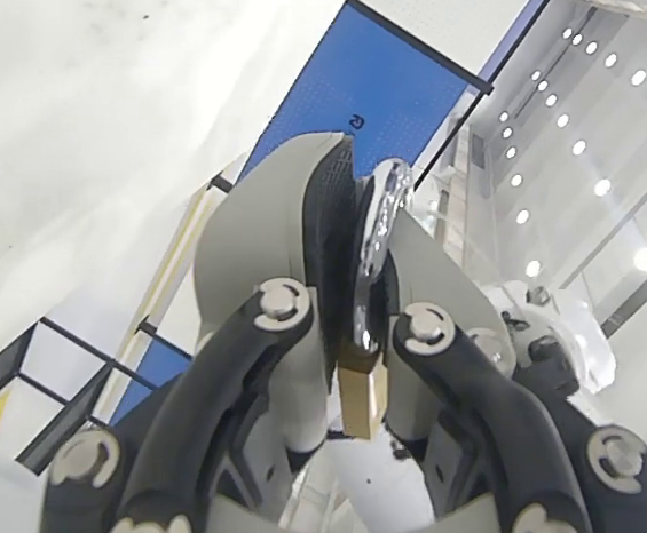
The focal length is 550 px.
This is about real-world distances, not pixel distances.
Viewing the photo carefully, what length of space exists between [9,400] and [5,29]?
3.556 meters

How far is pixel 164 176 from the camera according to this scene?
1.291 ft

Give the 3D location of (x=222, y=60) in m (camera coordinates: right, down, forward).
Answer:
(-0.062, -0.126, 0.326)

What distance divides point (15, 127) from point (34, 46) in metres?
0.036

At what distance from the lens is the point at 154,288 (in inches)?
196.32

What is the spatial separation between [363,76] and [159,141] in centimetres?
322.1

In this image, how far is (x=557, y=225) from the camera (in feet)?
33.913

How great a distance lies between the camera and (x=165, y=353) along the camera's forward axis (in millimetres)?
5667

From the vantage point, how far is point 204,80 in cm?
32.6

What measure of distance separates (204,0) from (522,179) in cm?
1197.4

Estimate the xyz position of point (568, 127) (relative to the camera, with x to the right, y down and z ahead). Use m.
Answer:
(5.113, -2.868, 10.777)

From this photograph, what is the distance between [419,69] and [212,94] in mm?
3131

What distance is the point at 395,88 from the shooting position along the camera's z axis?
3318 mm

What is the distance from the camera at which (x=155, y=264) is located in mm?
4455

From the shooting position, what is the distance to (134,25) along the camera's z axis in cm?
21.3

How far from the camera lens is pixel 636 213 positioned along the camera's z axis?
30.171ft

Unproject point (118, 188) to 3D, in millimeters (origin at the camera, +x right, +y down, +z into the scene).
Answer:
(-121, -46, 328)
